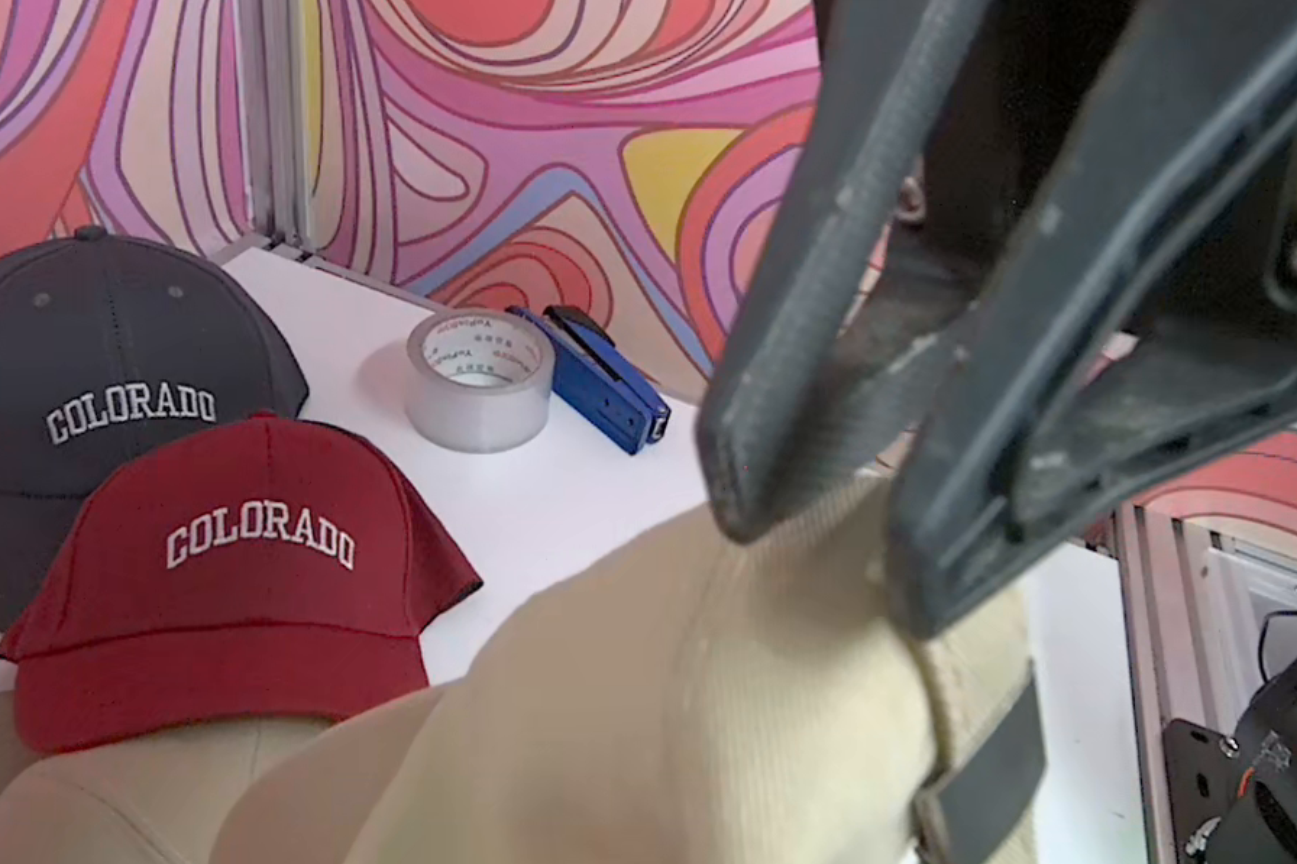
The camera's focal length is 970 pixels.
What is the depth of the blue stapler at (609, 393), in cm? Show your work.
Actual size ≈ 12.9 cm
Edges: (539, 317), (655, 443)
Size in pixels = √((655 − 539)² + (443 − 317)²) = 171 px
Distance from the camera = focal length × actual size ÷ size in pixels = 970 × 12.9 ÷ 171 = 73.2 cm
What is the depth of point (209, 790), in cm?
33.2
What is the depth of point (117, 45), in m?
0.648
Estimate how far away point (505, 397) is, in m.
0.640
